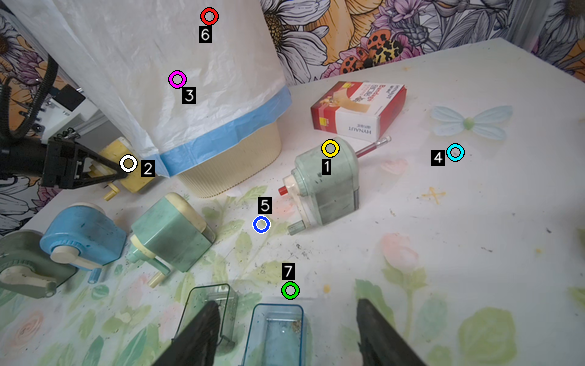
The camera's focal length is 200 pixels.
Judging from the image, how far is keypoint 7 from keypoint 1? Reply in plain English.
Keypoint 7 and keypoint 1 are 15cm apart.

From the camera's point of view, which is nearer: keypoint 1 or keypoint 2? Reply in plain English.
Between keypoint 1 and keypoint 2, the lens is nearest to keypoint 1.

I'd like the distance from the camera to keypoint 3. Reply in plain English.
The distance from the camera to keypoint 3 comes out to 21cm.

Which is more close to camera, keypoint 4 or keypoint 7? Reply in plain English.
Measured from the camera, the closer of keypoint 4 and keypoint 7 is keypoint 7.

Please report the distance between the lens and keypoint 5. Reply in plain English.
The scene depth at keypoint 5 is 29cm.

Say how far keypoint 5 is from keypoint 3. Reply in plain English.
Keypoint 3 lies at a distance from keypoint 5 of about 19cm.

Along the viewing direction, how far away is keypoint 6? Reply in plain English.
The estimated depth of keypoint 6 from the camera is 19cm.

